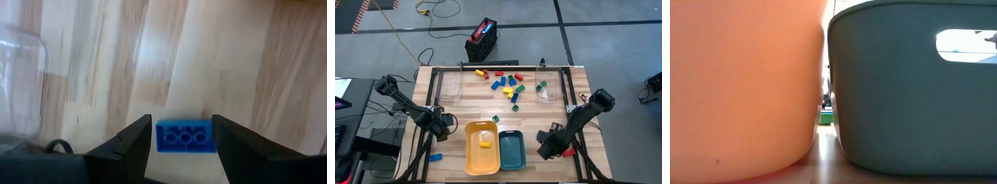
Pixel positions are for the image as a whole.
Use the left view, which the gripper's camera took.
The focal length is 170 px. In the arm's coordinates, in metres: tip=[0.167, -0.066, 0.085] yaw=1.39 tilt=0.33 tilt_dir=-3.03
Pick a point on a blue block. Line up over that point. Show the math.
Blue block: at (184, 137)
Going straight down, the gripper lands at: (181, 107)
Gap right in the picture: about 0.004 m
Gap up in the picture: about -0.033 m
Picture right, in the arm's axes = (cos(yaw), sin(yaw)) = (cos(1.39), sin(1.39)) = (0.180, 0.984)
Picture up, in the arm's axes = (-sin(yaw), cos(yaw)) = (-0.984, 0.180)
Move = gap right * picture right + gap up * picture up = 0.004 * (0.180, 0.984) + (-0.033) * (-0.984, 0.180) = (0.033, -0.002) m
New position = tip + move = (0.167, -0.066) + (0.033, -0.002) = (0.200, -0.068) m
Distance to move = sqrt(0.033^2 + (-0.002)^2) = 0.033 m
Lined up before moving (within 0.02 m)? 0.033 >= 0.02, so no
